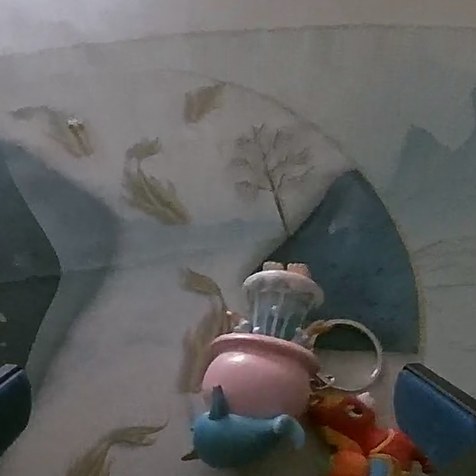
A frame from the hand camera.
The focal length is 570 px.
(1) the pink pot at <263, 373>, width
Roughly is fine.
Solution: about 3cm
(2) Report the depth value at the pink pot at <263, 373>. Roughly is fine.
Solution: about 17cm
